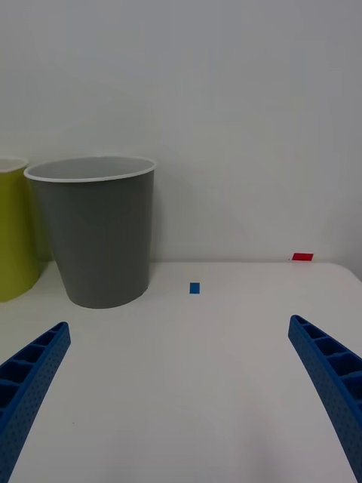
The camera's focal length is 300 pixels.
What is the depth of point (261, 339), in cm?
44.5
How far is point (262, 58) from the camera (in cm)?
49.8
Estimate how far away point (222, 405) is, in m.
0.346
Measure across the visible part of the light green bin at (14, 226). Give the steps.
Physical size ≈ 25.3 cm
Edges: (19, 158), (19, 294)
Size in the image = 294 - 158 = 136 px
